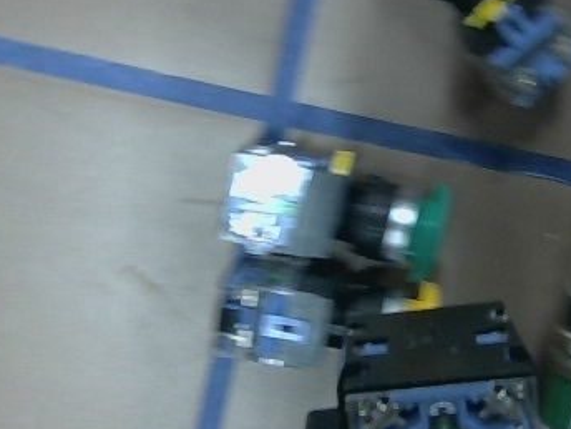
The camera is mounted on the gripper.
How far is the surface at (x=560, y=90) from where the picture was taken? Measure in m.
Approx. 0.284 m.

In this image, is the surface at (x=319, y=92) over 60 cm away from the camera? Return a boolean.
False

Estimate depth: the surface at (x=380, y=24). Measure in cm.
Approx. 28.4 cm.

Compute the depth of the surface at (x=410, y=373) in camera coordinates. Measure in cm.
Approx. 13.9 cm.

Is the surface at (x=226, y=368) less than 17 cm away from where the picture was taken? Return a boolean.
False

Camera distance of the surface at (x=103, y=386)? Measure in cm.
Approx. 32.6 cm.

